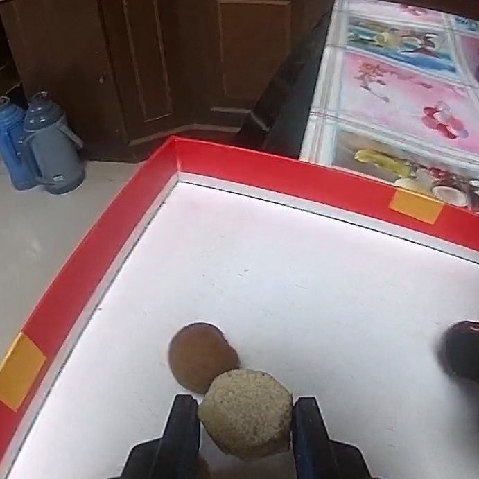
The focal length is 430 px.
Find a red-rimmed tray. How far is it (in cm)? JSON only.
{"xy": [28, 343], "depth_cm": 13.6}
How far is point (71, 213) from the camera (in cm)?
135.0
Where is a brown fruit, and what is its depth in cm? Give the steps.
Position in the image: (199, 355)
Opposite edges: (174, 375), (224, 336)
Span in pixels = sqrt((224 - 174)**2 + (375 - 336)**2) = 63 px
Actual span ~ 2.1 cm
Distance = focal length * actual span / span in pixels = 430 * 2.1 / 63 = 14.3 cm
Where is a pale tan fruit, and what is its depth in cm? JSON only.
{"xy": [246, 416], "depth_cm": 11.4}
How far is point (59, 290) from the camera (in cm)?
14.8
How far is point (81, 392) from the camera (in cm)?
15.1
